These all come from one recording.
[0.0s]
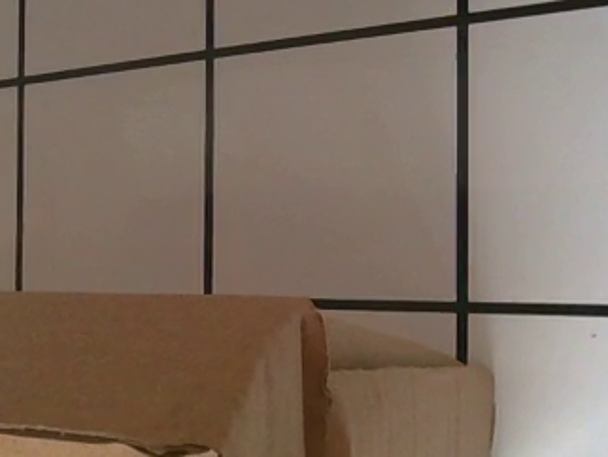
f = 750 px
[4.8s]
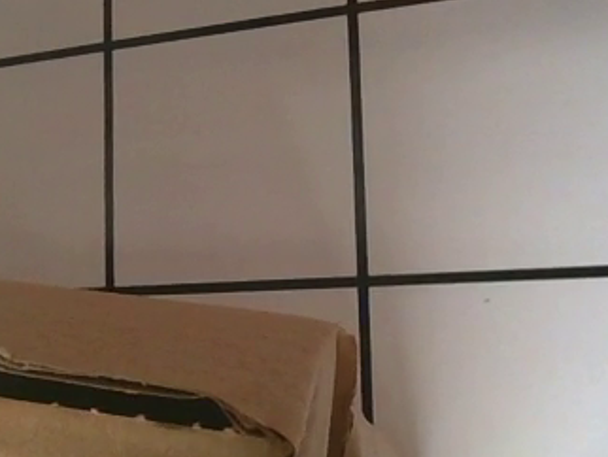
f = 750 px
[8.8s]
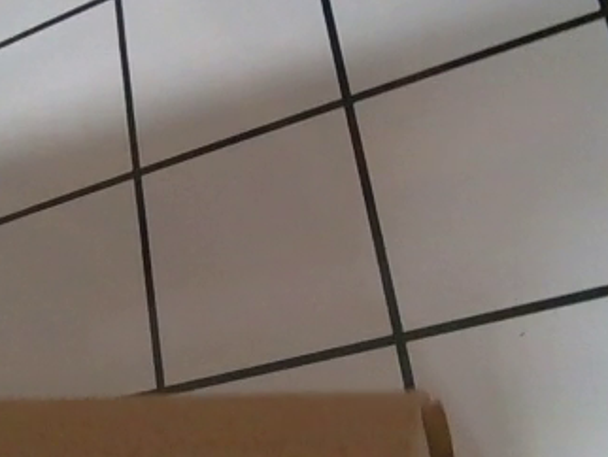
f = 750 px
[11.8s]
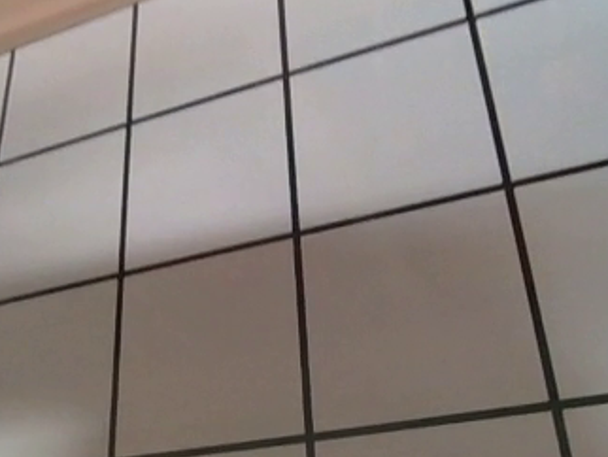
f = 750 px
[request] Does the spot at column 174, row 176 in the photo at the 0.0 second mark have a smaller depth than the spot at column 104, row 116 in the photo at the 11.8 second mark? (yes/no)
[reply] Yes
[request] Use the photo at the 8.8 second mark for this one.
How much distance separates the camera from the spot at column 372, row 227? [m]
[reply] 0.290 meters
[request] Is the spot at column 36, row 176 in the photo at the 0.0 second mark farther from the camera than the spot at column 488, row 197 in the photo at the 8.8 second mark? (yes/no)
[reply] Yes
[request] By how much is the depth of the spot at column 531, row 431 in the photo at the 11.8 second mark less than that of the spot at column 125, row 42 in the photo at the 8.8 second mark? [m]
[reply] 0.070 meters
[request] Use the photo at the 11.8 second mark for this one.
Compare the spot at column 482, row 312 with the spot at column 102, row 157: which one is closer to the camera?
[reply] The spot at column 482, row 312
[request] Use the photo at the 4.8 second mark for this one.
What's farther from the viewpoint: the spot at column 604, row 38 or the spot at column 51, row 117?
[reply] The spot at column 51, row 117
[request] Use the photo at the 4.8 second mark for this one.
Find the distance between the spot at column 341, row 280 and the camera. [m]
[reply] 0.269 meters
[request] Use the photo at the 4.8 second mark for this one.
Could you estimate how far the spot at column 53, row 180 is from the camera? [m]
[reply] 0.301 meters
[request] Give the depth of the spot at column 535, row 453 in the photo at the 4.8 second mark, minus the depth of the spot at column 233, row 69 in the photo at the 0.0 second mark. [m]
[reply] -0.053 meters
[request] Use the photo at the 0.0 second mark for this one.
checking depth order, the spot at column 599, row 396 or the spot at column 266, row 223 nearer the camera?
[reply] The spot at column 599, row 396
